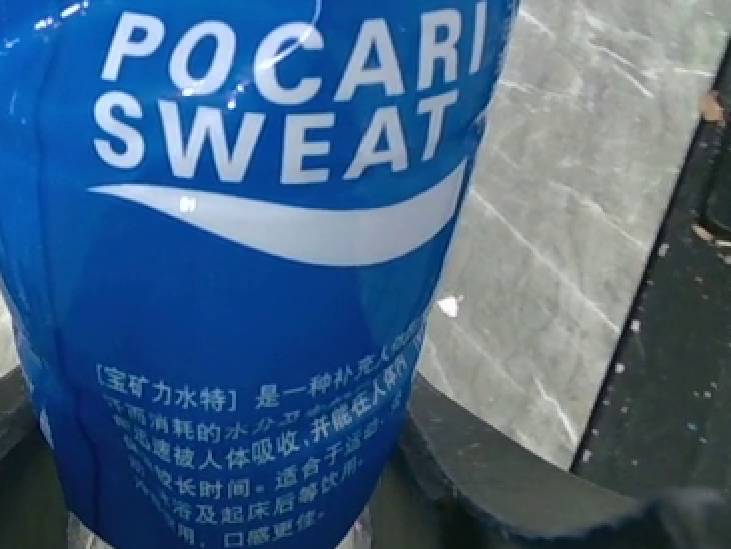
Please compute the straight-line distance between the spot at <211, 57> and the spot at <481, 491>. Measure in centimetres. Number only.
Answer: 4.6
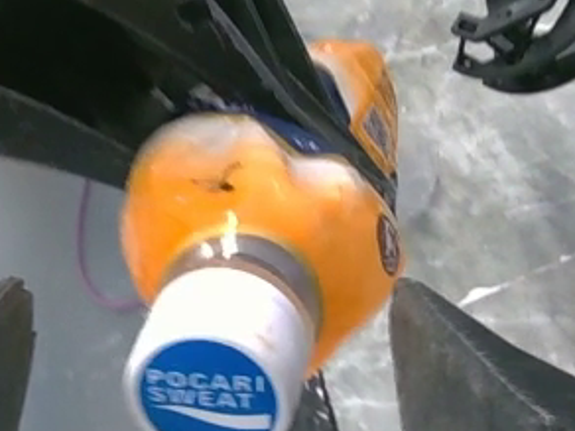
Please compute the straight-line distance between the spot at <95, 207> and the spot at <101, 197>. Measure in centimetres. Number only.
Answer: 1.0
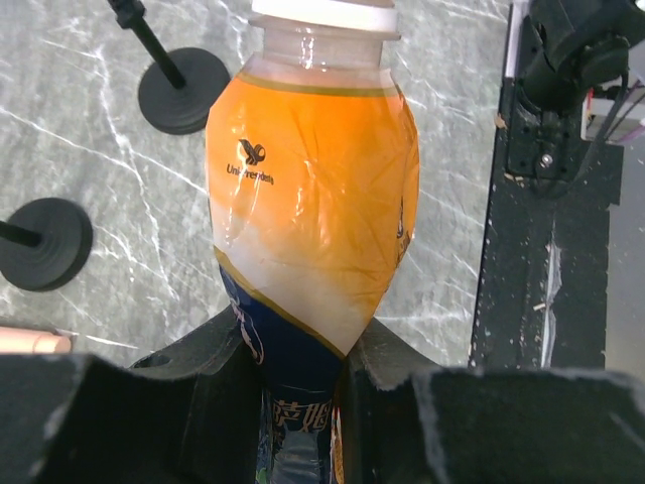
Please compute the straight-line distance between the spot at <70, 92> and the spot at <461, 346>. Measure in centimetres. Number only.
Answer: 56.0
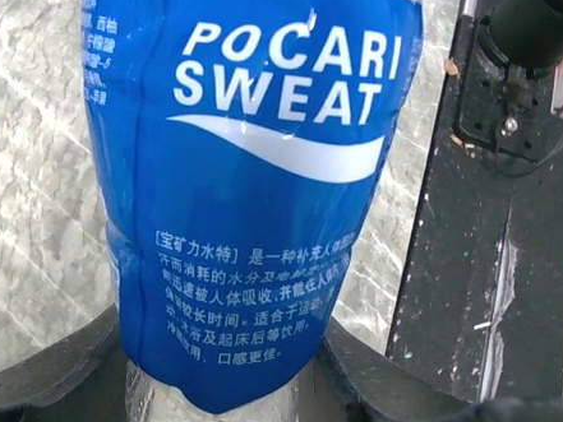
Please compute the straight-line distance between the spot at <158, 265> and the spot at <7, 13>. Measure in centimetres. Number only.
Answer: 34.7
